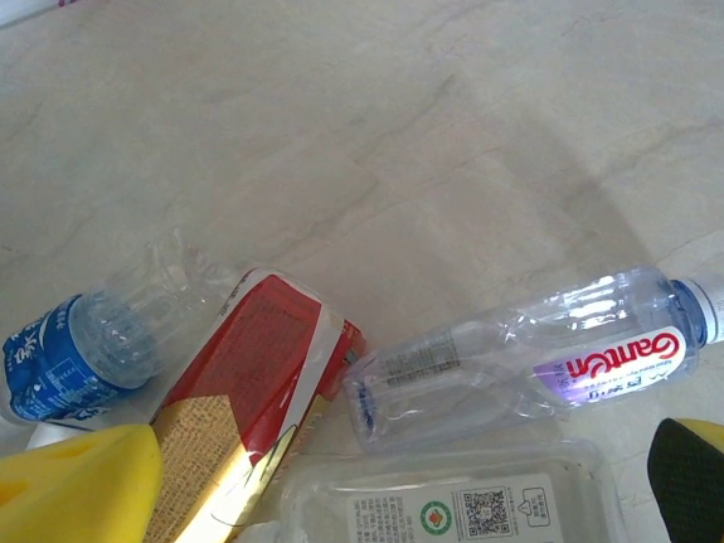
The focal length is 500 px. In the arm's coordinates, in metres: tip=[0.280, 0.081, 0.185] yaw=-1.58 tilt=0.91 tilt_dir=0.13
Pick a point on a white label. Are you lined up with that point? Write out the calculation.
White label: at (501, 518)
Going straight down, the gripper lands at: (456, 471)
Offset right in the picture: about 0.016 m
Offset up in the picture: about -0.018 m
Picture right, in the arm's axes = (cos(yaw), sin(yaw)) = (cos(-1.58), sin(-1.58)) = (-0.009, -1.000)
Picture up, in the arm's axes = (-sin(yaw), cos(yaw)) = (1.000, -0.009)
Move = offset right * picture right + offset up * picture up = 0.016 * (-0.009, -1.000) + (-0.018) * (1.000, -0.009) = (-0.018, -0.016) m
Target = tip + move = (0.280, 0.081) + (-0.018, -0.016) = (0.262, 0.065) m
Distance to move = sqrt((-0.018)^2 + (-0.016)^2) = 0.024 m
Lined up (within 0.02 m)? 0.024 >= 0.02, so no
